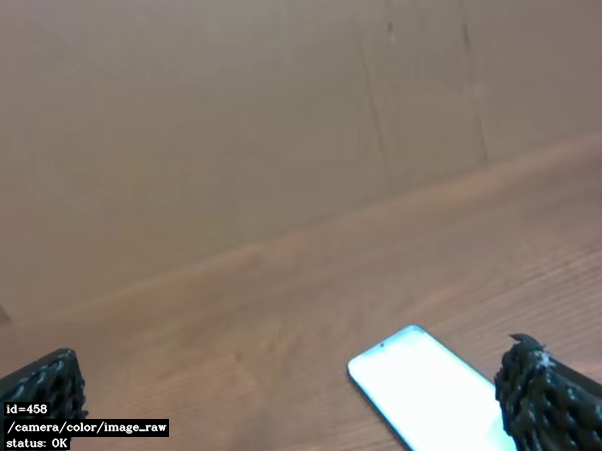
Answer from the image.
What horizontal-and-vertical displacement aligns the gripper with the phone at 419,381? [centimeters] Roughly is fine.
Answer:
11 to the right / 17 down
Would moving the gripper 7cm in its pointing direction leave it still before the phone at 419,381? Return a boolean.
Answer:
true
